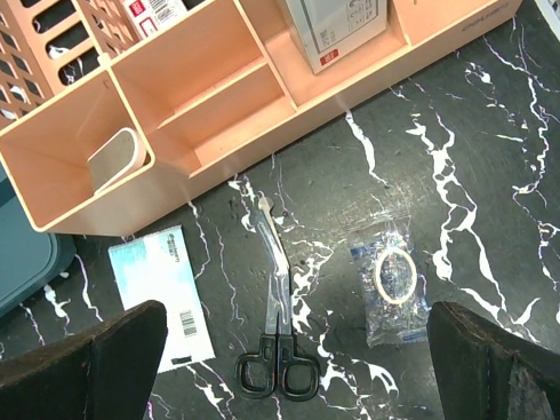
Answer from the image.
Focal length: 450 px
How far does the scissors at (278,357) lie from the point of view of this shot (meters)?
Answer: 0.324m
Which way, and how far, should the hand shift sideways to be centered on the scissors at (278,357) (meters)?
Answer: left: 0.021m
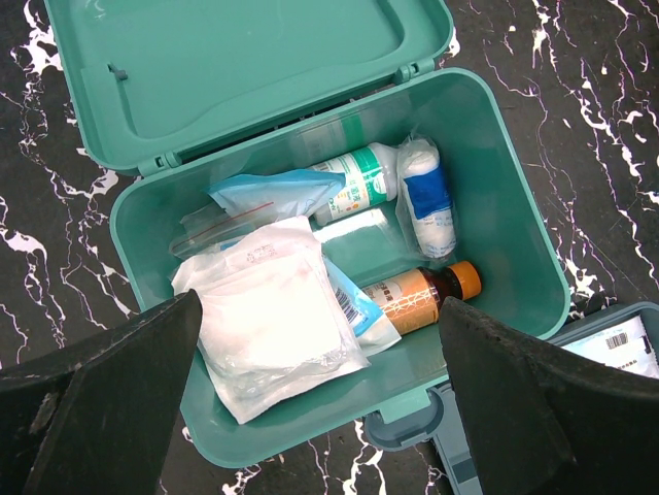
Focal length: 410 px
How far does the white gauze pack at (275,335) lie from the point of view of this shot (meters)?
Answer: 0.236m
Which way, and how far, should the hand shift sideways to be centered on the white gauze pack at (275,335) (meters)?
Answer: left: 0.026m
